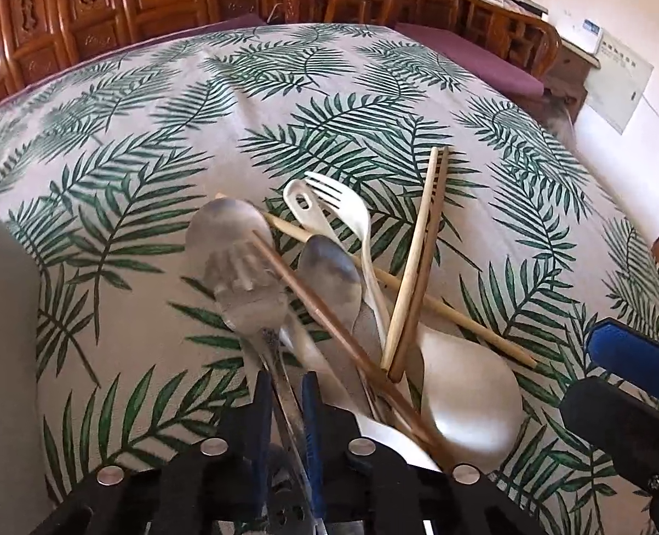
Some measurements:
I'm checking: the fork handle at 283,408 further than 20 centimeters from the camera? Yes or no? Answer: no
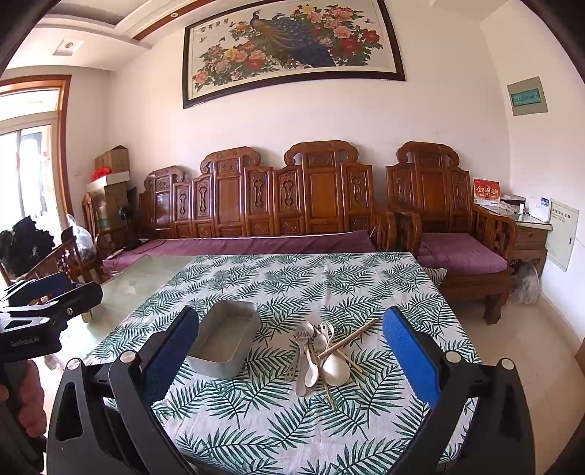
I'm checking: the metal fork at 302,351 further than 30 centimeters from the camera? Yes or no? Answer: yes
